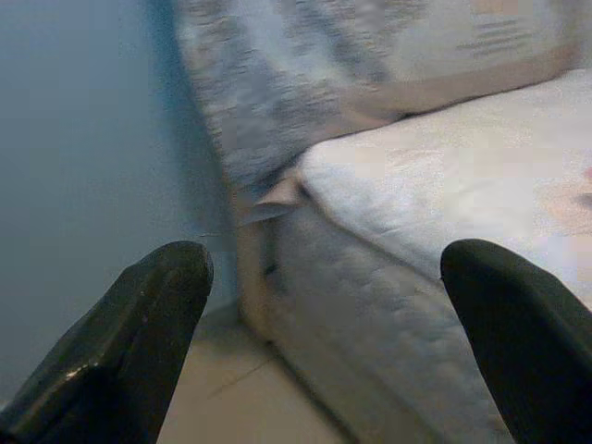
Prompt: How far away does pixel (203, 33) sit from the point where this was shot?
[A] 0.935 meters
[B] 0.584 meters
Response: B

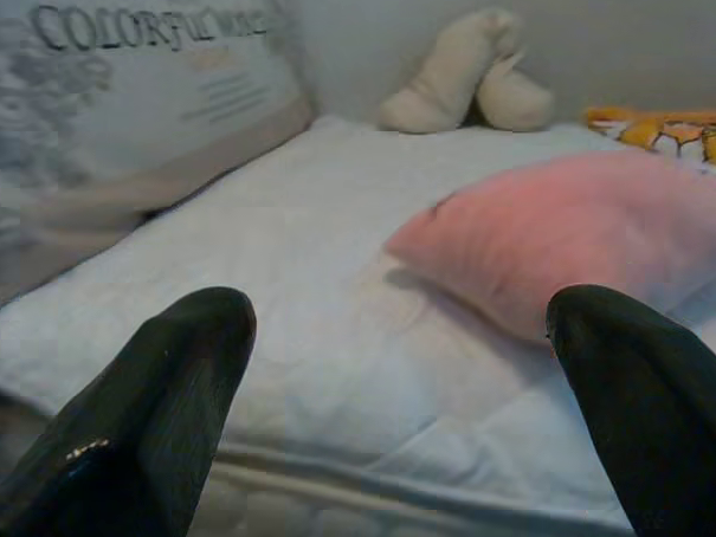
Prompt: How far away does pixel (442, 215) sit from the point where this was shot?
[A] 0.787 meters
[B] 0.453 meters
Response: B

